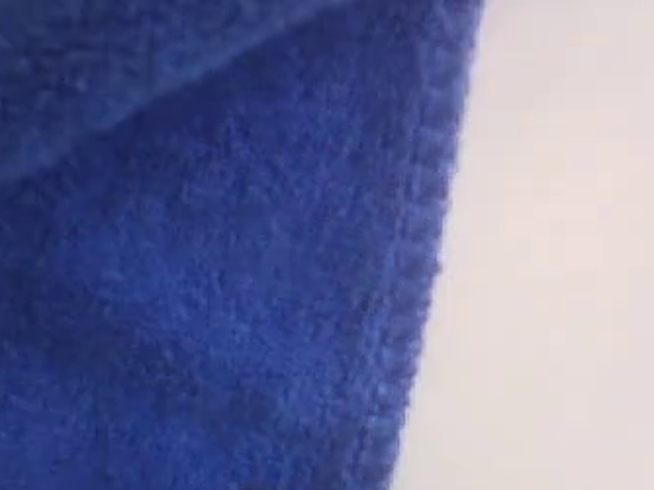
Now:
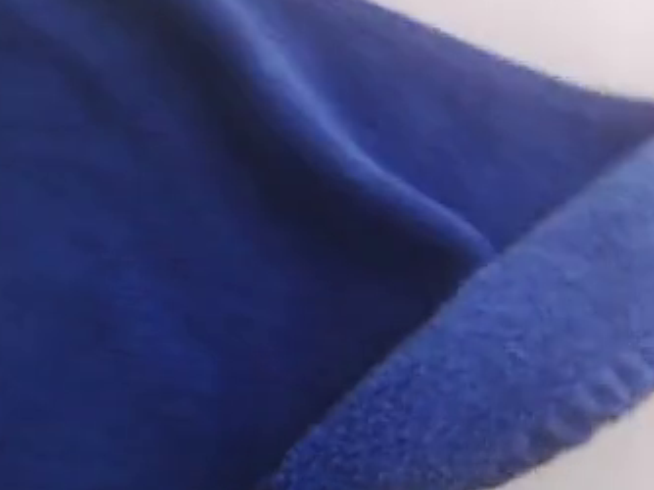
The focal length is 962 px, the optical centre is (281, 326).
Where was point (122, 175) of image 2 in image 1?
out of view
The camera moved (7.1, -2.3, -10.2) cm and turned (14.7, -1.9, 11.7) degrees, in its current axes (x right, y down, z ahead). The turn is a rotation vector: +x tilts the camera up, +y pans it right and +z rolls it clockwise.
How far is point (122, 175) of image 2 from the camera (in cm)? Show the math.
Match in image 1: out of view, so can't triangulate
Depth ≈ 20.5 cm
